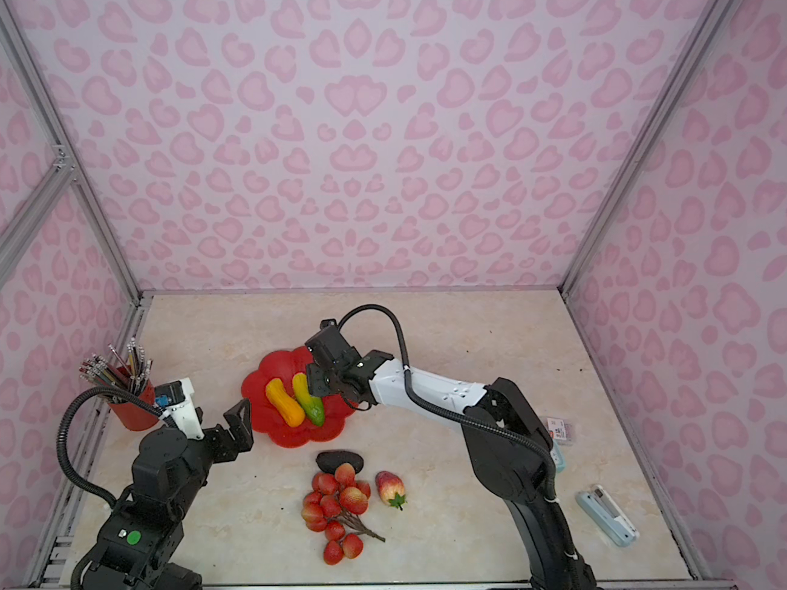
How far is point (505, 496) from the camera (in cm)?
57.4
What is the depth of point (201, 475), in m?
0.63
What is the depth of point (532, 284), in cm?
126.9
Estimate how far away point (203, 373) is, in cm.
107.3
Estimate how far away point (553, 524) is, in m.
0.60
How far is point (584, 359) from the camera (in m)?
1.09
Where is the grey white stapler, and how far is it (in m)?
(596, 501), 0.848 m
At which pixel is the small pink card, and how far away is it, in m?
(557, 430), 0.940 m
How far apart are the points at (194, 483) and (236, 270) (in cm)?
71.6
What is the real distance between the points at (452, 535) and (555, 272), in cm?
77.7
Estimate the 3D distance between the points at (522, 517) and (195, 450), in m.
0.46
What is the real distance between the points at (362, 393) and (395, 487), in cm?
24.3
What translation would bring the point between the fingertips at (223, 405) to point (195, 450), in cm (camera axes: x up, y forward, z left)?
-4.4, -11.7, 1.3
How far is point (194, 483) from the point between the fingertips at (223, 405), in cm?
16.8
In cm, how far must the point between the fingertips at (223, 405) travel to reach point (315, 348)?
18.2
